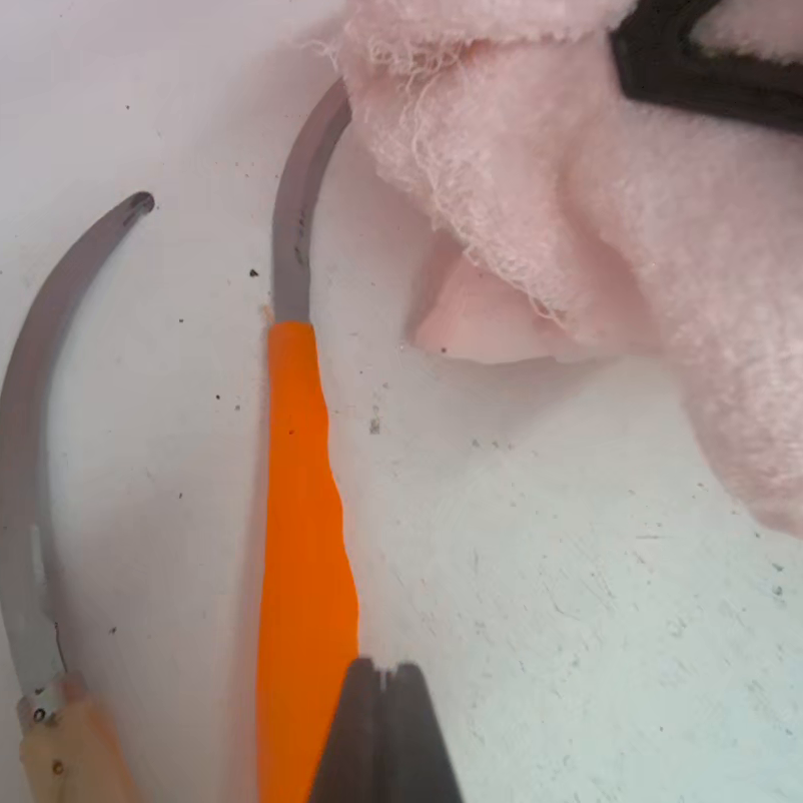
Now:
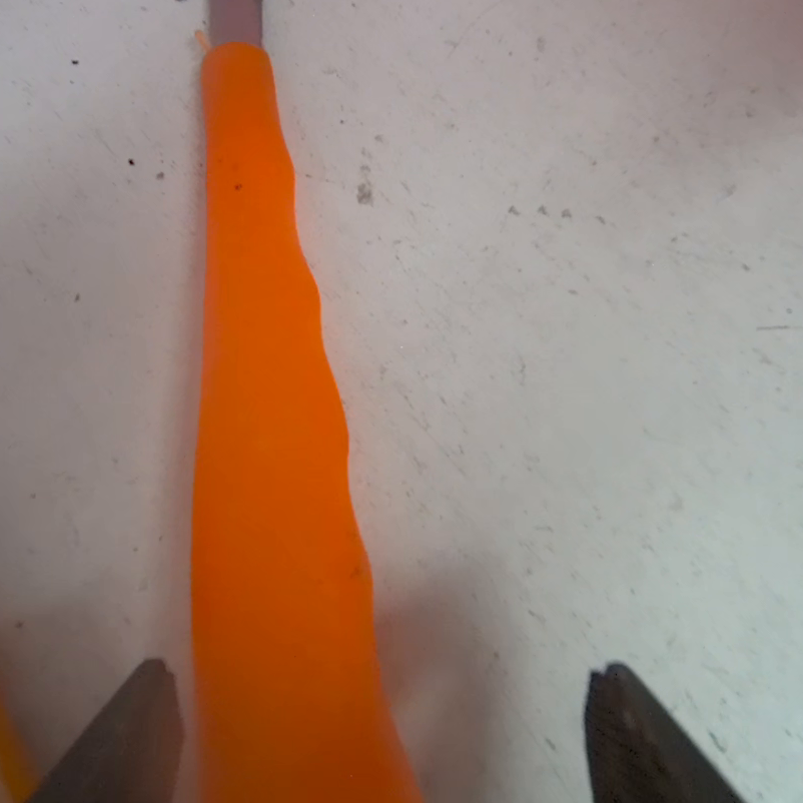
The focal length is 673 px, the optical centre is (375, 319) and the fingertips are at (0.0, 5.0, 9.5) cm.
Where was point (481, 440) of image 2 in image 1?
[446, 609]
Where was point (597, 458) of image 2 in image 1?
[523, 626]
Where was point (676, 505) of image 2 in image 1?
[575, 662]
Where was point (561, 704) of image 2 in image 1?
[490, 797]
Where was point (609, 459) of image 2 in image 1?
[531, 627]
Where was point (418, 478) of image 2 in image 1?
[403, 635]
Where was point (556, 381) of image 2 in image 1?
[498, 569]
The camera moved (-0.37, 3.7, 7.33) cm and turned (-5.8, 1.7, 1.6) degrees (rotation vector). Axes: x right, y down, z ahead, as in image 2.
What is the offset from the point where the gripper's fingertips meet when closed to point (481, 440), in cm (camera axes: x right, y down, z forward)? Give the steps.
Match in image 1: (446, 609)
Lens distortion: small, but non-square pixels can throw off triangulation
Depth by eye ≈ 13.1 cm
Right of the camera ≈ 2.1 cm
Down from the camera ≈ 2.2 cm
From the fingertips = (right, down, depth) - fingertips = (2.1, 2.2, 13.1) - (0.0, 5.0, 9.5) = (2.1, -2.8, 3.6) cm
Between the fingers? no
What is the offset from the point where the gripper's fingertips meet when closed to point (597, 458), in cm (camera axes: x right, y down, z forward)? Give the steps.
Match in image 1: (523, 626)
Lens distortion: small
Corrected for the turn = (523, 626) rotated by (5.8, -1.7, -1.6) degrees = (504, 542)
Shift in x = 504 - 597 = -93 px
Pixels from centre = 504 - 375 = 129 px
Depth = (focal length * move right - pixels from centre * move ahead) / shift = (673 * (-0.37) - 129 * 7.33) / (-93) = (-249.01 - 945.57) / (-93) = -1194.58 / (-93) = 12.8 cm
Right of the camera ≈ 4.3 cm
Down from the camera ≈ 2.5 cm
From the fingertips = (right, down, depth) - fingertips = (4.3, 2.5, 12.8) - (0.0, 5.0, 9.5) = (4.3, -2.5, 3.3) cm
Between the fingers? no
